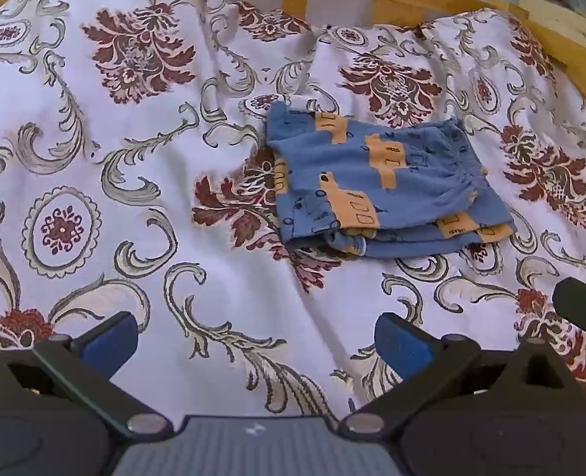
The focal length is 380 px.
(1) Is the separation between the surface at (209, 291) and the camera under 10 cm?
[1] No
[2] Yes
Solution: [1] No
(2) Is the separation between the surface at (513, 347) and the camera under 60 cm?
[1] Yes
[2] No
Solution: [1] Yes
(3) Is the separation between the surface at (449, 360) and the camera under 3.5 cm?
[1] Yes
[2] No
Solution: [2] No
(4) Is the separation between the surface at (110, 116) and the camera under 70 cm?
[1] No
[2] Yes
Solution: [2] Yes
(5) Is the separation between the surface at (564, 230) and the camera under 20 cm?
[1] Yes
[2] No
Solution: [2] No
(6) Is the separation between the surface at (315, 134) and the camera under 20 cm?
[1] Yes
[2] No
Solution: [2] No
